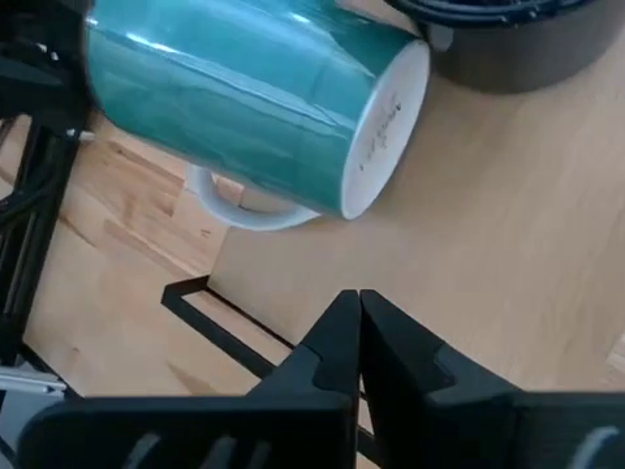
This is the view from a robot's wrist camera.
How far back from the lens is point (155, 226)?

48 cm

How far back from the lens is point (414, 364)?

7 cm

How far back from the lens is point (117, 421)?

4 cm

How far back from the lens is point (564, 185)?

18 cm

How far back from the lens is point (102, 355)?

52 cm

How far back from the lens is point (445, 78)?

20 cm

